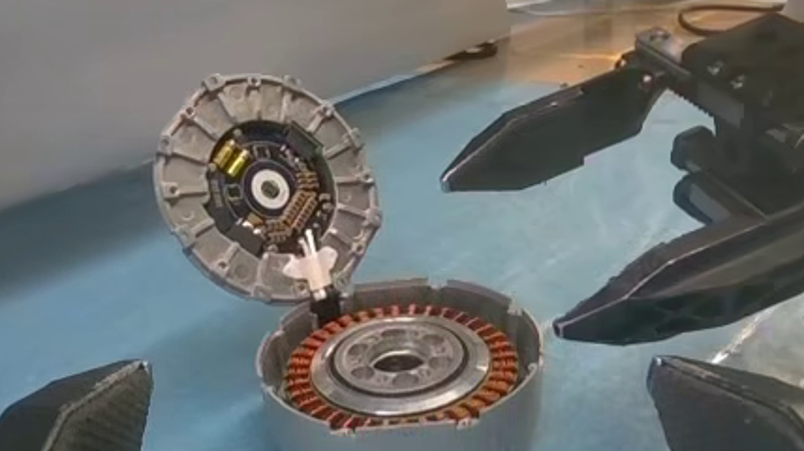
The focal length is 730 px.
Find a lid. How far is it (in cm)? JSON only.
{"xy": [265, 177], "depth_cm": 27.6}
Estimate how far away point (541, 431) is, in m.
0.26
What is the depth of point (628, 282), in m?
0.19
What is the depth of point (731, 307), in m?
0.19
